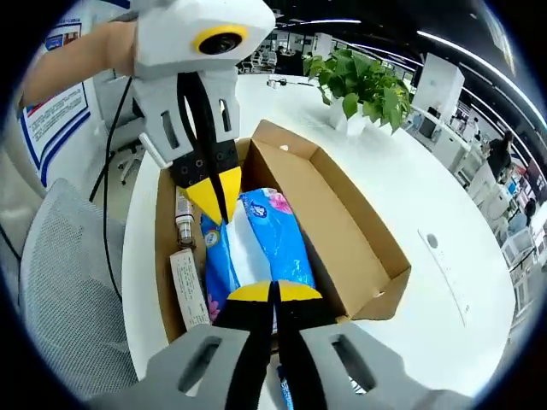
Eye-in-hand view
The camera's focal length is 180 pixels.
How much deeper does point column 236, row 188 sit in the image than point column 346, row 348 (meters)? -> 0.100 m
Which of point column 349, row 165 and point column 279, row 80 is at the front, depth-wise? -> point column 349, row 165
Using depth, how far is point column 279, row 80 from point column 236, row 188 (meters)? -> 1.159 m
